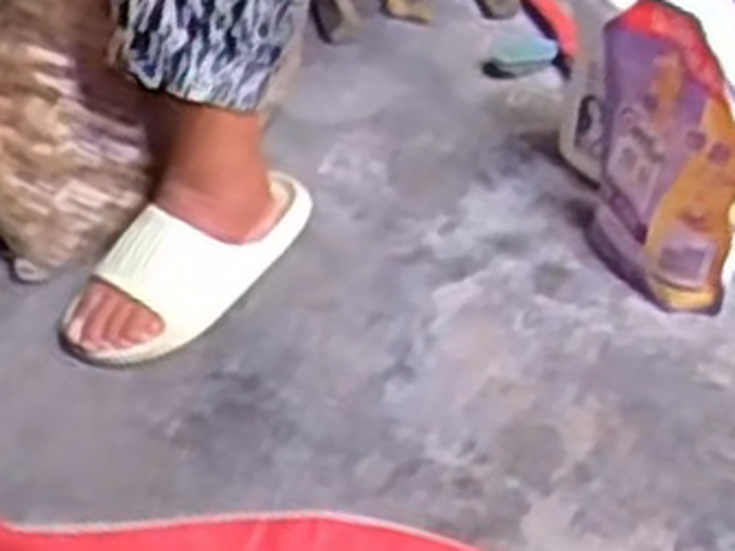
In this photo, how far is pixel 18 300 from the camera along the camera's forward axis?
1389mm

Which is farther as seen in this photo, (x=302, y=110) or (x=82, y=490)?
(x=302, y=110)

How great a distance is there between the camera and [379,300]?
4.490ft

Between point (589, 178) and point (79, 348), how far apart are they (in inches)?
19.45

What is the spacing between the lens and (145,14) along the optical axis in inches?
48.91

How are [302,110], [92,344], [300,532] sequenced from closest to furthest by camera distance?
1. [300,532]
2. [92,344]
3. [302,110]

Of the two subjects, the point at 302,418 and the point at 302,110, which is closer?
the point at 302,418

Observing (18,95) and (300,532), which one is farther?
(18,95)

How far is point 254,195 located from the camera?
1.42 metres

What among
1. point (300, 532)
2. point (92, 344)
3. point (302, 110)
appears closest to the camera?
point (300, 532)

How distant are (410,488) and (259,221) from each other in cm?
31.6

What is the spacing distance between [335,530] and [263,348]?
0.696 ft

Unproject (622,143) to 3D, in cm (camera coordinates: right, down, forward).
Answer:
(21.9, -11.4, 132.2)

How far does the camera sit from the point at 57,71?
1358 millimetres

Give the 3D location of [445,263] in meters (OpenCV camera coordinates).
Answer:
(0.070, -0.011, 1.403)

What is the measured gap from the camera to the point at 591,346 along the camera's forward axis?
1.31 metres

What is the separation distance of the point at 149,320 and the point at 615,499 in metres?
0.42

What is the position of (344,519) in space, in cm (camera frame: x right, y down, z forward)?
(-1.8, 18.7, 120.2)

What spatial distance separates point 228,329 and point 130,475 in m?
0.18

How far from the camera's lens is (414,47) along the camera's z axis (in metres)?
1.61

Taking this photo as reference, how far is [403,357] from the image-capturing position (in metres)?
1.32

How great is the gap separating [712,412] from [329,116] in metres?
0.51

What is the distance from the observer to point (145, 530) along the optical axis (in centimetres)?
119.7
